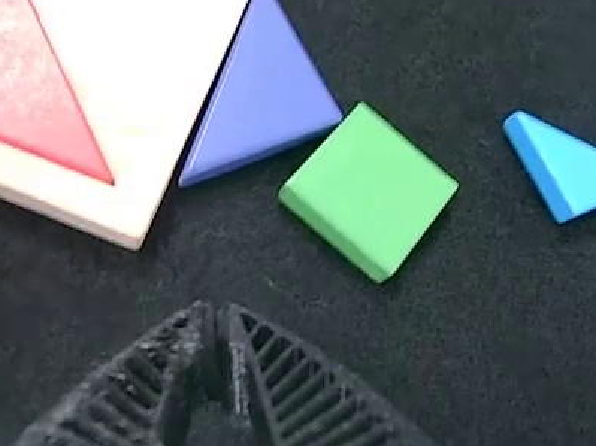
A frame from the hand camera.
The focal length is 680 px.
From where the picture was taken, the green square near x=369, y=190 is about 17.6 centimeters away.
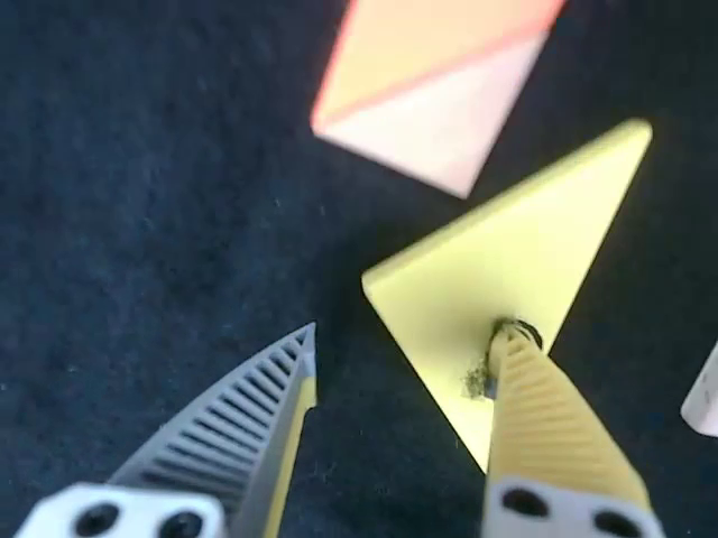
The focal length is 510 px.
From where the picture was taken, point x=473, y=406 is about 13.1 centimeters away.
